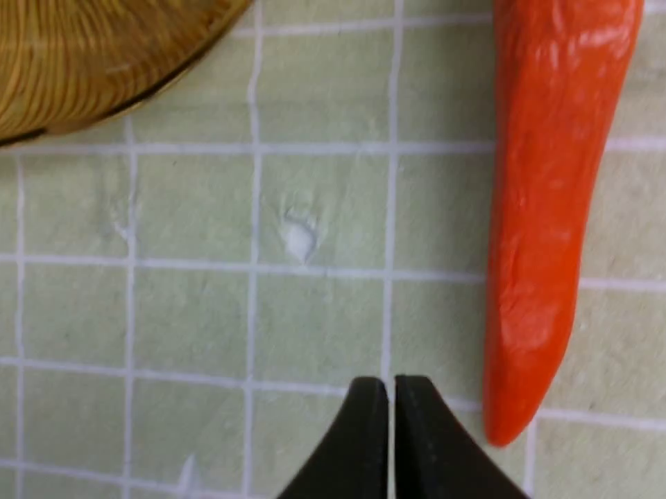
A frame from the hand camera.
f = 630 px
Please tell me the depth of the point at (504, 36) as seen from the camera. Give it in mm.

Maybe 166 millimetres.

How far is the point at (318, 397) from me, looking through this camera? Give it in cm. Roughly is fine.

Depth: 22 centimetres.

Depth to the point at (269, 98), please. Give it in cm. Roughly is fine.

Roughly 22 centimetres from the viewpoint.

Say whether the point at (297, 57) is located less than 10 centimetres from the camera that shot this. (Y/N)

N.

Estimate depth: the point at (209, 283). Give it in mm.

About 227 millimetres.

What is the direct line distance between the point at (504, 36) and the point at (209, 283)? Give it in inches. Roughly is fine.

Roughly 5 inches in a straight line.

